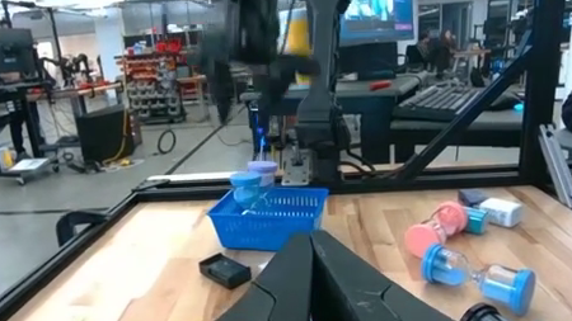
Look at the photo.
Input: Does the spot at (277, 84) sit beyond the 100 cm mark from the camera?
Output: No.
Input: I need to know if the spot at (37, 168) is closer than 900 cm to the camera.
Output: Yes.
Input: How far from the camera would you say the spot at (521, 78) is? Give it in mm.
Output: Around 723 mm.
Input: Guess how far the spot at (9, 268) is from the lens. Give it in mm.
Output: Around 2320 mm.
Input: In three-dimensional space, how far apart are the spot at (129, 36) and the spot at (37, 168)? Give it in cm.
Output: Around 208.1 cm.
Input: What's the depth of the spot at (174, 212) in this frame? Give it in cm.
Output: Around 71.8 cm.
